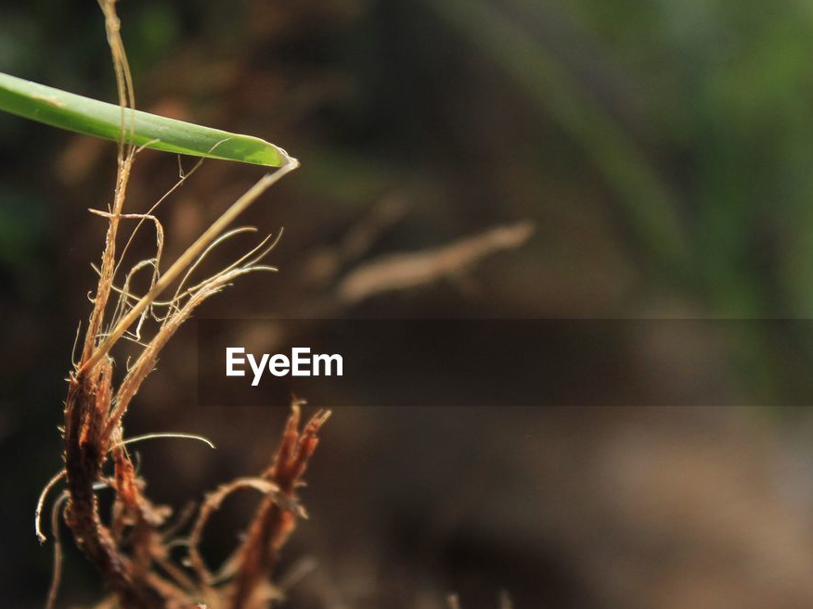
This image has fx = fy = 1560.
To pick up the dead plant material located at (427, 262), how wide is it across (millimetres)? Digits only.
4
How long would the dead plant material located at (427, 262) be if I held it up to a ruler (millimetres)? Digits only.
28
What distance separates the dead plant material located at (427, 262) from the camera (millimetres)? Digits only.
217
